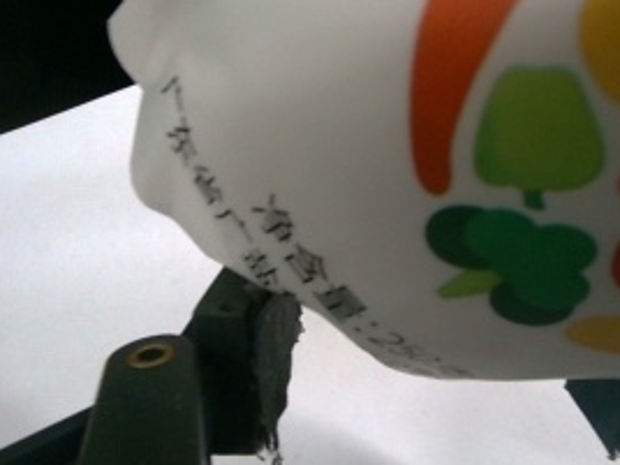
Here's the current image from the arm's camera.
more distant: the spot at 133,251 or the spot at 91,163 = spot at 91,163
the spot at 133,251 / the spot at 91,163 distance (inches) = 4.0
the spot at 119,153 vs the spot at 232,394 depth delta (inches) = 9.8
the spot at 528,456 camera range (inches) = 5.5
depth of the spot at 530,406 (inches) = 6.0
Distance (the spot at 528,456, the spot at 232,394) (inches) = 4.1
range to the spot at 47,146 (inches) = 13.6
